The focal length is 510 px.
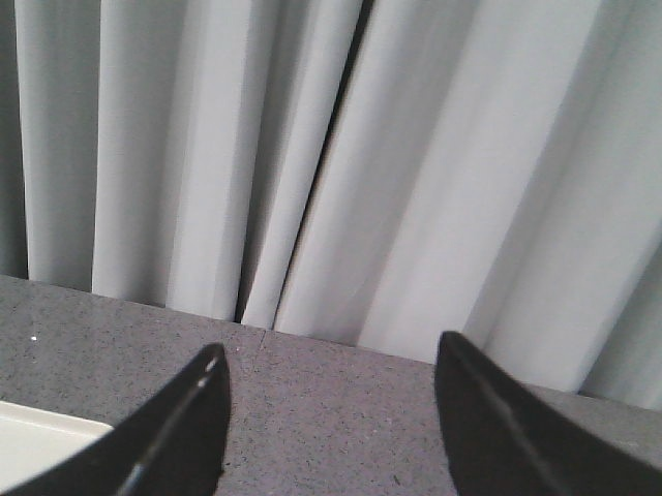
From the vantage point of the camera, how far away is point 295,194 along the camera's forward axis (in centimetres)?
57.4

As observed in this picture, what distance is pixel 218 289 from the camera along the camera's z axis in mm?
639

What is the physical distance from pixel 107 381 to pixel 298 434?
0.206 m

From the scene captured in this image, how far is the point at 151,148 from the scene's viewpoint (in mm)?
598

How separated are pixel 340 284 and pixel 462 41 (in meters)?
0.314

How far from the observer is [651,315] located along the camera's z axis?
2.131 ft

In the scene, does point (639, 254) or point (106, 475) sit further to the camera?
point (639, 254)

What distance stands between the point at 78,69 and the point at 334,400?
18.39 inches

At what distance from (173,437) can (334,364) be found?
1.850ft

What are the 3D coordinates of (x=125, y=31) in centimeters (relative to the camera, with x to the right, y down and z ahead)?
(-20.5, -20.8, 52.1)

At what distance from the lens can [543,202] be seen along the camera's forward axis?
1.967ft

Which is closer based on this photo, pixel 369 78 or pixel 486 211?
pixel 369 78

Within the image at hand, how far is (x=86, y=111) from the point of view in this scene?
0.596 metres

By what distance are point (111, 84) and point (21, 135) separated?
16.4 centimetres

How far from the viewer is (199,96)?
55.2 centimetres

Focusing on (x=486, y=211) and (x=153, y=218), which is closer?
(x=486, y=211)

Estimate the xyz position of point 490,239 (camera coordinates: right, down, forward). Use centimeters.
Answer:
(18.9, 0.4, 59.1)

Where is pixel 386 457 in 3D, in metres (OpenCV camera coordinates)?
(0.059, 0.223, 0.517)

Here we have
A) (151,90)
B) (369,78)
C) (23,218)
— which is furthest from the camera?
(23,218)

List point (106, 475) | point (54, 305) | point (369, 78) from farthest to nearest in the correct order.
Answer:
1. point (54, 305)
2. point (369, 78)
3. point (106, 475)

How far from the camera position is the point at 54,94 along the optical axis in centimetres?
57.1

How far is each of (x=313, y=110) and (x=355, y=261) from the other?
7.94 inches

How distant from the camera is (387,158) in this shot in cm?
58.0
